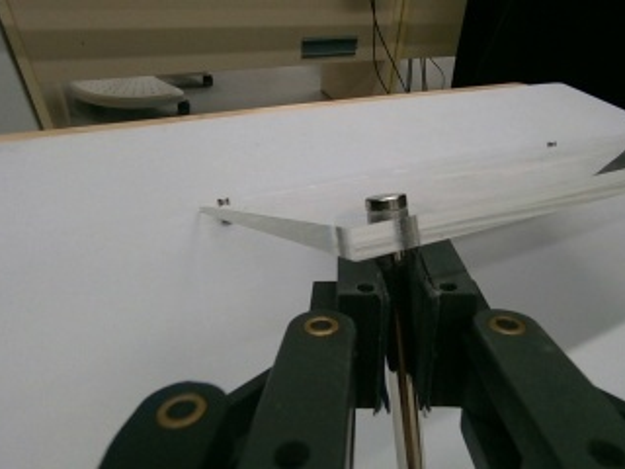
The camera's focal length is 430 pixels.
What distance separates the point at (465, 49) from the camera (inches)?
Around 50.1 inches

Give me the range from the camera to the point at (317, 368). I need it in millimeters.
Around 63 millimeters

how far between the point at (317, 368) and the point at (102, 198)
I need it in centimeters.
Around 28.0 centimeters

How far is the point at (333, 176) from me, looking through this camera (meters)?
Around 0.334 meters

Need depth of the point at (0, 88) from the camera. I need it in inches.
Around 43.9 inches

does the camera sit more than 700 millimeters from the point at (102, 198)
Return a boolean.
False

